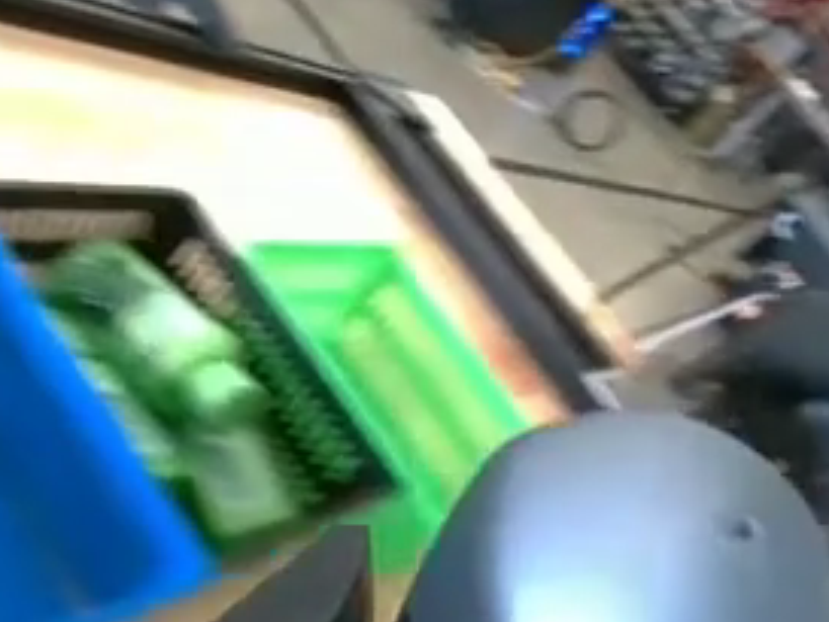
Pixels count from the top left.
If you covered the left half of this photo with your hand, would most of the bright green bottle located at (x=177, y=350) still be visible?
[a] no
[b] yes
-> [a]
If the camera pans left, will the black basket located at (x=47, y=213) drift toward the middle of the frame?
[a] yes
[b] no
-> [a]
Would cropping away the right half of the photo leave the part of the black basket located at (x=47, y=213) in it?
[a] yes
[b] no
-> [a]
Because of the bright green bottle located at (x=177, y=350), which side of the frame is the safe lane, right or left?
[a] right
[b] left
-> [a]
